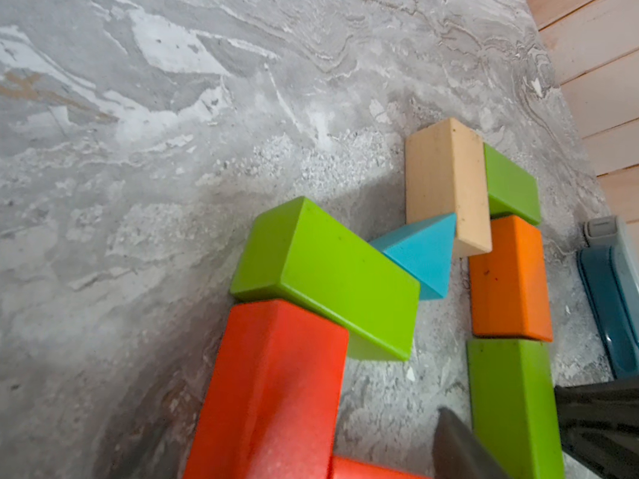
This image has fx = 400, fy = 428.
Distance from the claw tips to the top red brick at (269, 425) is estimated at 0.4 in.
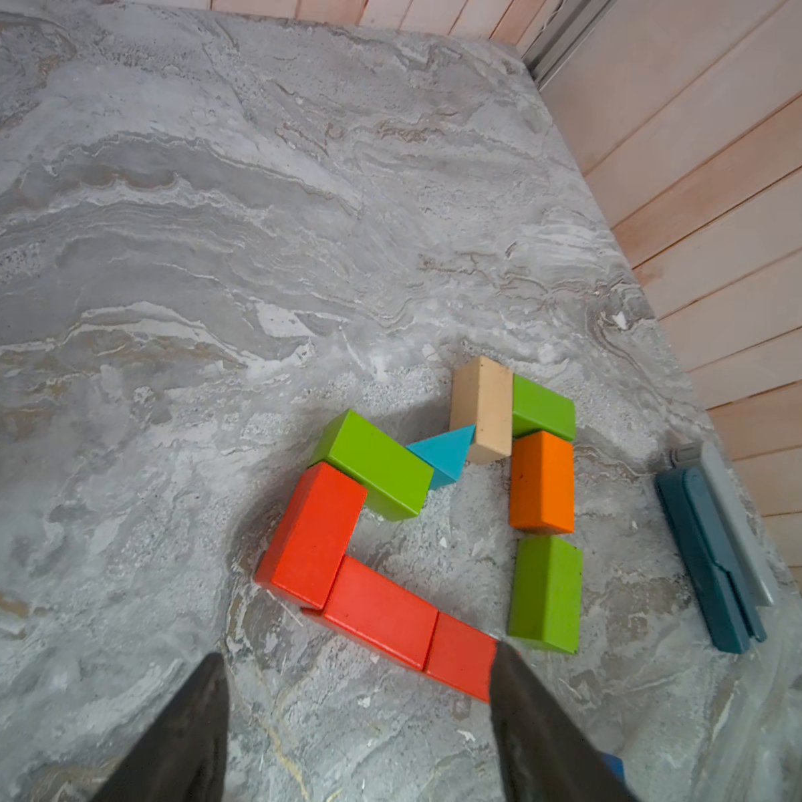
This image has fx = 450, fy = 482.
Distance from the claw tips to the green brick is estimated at 5.7 in.
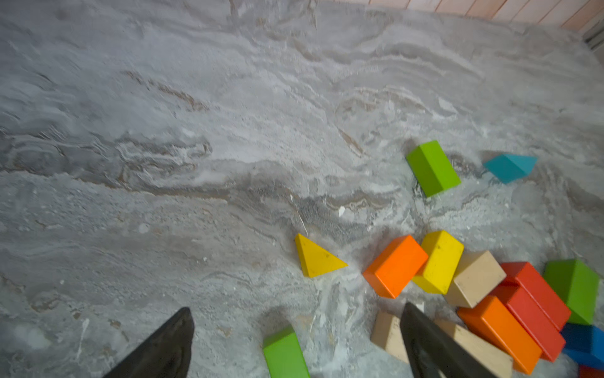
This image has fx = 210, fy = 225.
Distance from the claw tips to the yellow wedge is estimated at 4.2 in.
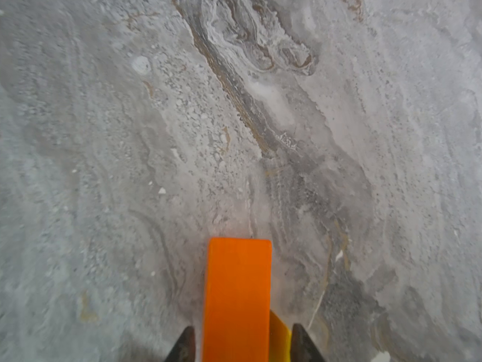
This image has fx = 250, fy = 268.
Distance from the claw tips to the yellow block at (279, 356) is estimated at 0.9 in.
